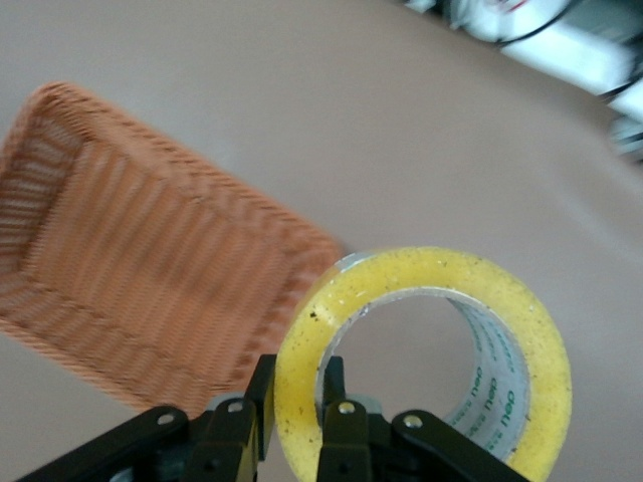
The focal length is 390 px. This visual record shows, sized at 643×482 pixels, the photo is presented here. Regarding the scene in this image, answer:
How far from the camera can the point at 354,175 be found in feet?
1.432

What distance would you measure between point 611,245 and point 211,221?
18.02 inches

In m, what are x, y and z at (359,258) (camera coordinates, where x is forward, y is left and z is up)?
(0.155, -0.014, -0.005)

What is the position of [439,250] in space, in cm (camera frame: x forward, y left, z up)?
(15.1, -4.5, -0.2)

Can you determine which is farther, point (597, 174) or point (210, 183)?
point (597, 174)

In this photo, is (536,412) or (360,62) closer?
(536,412)

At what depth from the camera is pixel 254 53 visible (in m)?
0.431

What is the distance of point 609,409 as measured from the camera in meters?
0.451

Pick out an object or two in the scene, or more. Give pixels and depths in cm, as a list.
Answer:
- brown basket [151, 271]: 43.2 cm
- tape [422, 367]: 44.4 cm

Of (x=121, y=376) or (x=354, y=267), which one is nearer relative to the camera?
(x=354, y=267)

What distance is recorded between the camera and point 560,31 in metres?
0.404

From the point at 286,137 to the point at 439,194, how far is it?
18.3 centimetres

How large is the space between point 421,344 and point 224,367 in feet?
0.735

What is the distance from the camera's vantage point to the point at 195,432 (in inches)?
4.59

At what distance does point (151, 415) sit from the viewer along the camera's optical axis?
11.2 cm

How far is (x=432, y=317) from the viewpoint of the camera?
44.3 centimetres

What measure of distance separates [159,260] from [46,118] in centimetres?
17.7

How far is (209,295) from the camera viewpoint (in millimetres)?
433
